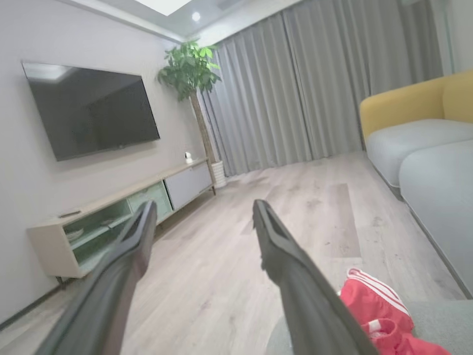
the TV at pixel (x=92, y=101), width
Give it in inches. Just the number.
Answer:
28.1
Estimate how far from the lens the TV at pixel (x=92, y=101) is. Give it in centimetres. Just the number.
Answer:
203.8
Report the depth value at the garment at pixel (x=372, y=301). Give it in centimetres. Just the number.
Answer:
35.3
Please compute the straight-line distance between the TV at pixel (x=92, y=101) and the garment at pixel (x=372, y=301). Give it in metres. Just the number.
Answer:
2.261
